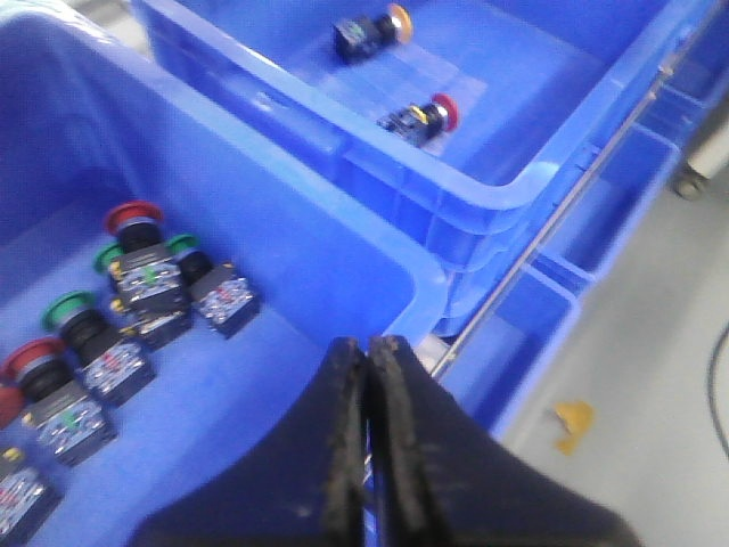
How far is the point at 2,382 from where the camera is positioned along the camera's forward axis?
1.147ft

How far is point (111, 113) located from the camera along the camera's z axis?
0.378 m

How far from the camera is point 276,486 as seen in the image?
0.223 ft

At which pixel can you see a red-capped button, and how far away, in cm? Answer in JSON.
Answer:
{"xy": [424, 117], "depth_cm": 50.7}

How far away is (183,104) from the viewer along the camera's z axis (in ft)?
1.026

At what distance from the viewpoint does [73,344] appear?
0.364 m

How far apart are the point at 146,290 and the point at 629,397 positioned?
1.137 m

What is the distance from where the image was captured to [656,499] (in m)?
1.064

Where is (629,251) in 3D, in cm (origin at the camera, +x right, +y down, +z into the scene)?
(69.0, 0.8, 147.0)

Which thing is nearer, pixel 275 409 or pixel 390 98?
pixel 275 409

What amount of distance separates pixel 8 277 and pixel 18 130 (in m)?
0.110

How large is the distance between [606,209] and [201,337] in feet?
3.614

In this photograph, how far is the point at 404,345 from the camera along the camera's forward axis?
121 mm

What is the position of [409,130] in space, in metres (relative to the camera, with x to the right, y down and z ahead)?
(0.039, -0.105, 0.498)

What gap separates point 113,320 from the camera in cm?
39.3

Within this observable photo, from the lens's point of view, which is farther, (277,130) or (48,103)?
(48,103)

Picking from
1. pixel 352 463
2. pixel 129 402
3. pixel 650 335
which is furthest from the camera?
pixel 650 335

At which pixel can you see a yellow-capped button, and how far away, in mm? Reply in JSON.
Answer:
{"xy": [370, 32], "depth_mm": 577}
